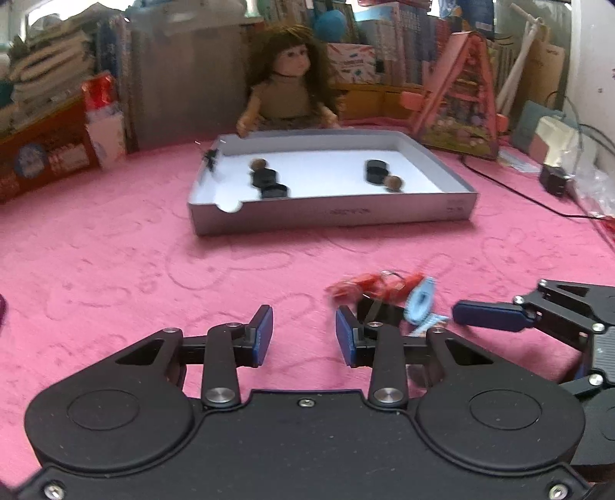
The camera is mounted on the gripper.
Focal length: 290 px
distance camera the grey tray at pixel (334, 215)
26.7 cm
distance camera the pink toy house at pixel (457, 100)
43.7 cm
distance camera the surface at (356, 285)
19.8 cm
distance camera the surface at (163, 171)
39.9 cm
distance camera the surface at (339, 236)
26.5 cm
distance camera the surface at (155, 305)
19.4 cm
